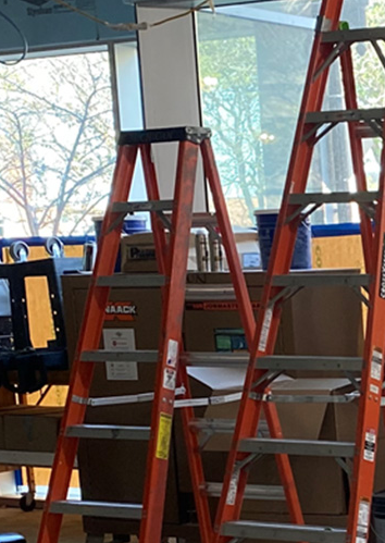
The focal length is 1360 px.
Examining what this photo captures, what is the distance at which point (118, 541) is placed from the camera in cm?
613

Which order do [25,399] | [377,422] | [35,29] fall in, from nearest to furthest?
1. [377,422]
2. [25,399]
3. [35,29]

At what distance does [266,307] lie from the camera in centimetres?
380

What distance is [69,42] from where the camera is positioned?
28.8ft

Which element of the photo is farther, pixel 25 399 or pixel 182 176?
pixel 25 399

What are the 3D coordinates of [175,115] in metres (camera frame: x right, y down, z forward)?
(-0.10, -0.90, 7.88)

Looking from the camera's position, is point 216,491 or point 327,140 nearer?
point 216,491

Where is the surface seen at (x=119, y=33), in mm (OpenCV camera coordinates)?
(-456, -1486, 8553)

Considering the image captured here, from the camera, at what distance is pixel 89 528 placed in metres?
5.85

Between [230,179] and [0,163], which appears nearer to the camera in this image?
[230,179]

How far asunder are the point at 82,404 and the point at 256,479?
1175 millimetres

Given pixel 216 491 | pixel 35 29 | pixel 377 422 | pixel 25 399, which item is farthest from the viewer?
pixel 35 29

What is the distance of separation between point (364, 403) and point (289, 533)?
0.41 metres

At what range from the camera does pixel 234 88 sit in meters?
7.74

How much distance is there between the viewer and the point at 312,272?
12.8ft

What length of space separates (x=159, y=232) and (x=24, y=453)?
2.45 meters

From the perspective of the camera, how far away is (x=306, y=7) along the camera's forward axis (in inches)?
295

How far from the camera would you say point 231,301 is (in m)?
5.31

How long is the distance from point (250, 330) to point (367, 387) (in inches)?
32.2

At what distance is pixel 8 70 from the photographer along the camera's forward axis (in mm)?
9347

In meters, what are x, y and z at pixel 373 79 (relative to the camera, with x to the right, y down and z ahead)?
(1.00, -1.06, 7.51)

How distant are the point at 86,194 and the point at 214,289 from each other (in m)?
4.71

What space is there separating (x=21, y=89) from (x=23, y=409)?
318 centimetres
